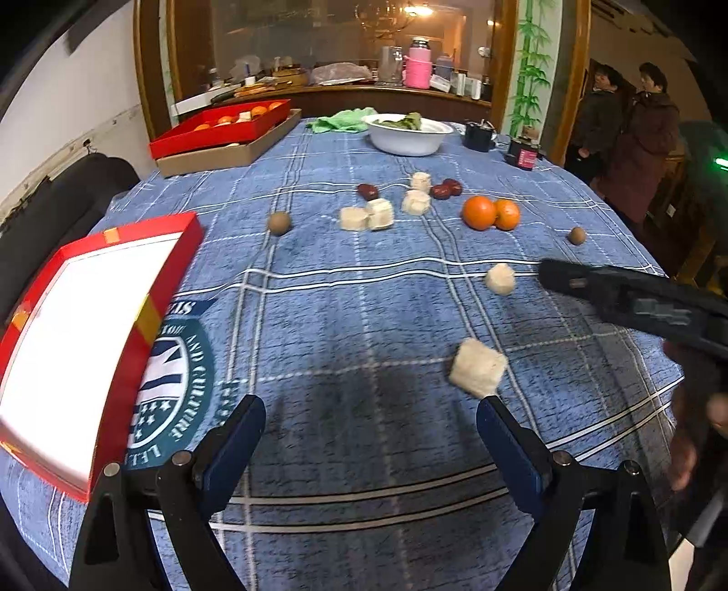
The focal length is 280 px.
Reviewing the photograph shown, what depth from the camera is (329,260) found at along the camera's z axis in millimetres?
217

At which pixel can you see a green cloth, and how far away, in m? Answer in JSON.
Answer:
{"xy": [345, 122], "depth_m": 0.486}

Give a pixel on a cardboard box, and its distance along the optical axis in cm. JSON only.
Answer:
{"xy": [223, 132], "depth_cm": 34.7}

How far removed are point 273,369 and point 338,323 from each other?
0.05m

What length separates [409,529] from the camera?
10.3cm

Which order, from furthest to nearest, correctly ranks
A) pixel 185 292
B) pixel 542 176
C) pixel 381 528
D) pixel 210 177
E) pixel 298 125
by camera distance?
pixel 298 125, pixel 542 176, pixel 210 177, pixel 185 292, pixel 381 528

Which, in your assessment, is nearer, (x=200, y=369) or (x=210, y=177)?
(x=200, y=369)

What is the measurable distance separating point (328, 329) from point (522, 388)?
0.13 metres

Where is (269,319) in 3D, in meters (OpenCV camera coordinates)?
(-0.064, -0.002, 0.180)

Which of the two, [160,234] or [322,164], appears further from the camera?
[322,164]

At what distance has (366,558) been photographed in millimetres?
93

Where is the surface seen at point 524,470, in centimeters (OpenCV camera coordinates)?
(4.7, 4.4, 6.5)

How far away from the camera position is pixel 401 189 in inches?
11.88

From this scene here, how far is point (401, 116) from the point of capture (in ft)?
1.37

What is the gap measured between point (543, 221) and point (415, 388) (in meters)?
0.29

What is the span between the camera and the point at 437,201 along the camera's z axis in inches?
11.39

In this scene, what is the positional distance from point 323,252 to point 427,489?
18.6cm

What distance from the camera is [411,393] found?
0.15 metres

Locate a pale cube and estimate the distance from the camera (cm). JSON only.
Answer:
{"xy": [478, 367], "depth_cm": 13.7}

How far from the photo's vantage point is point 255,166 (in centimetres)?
36.3
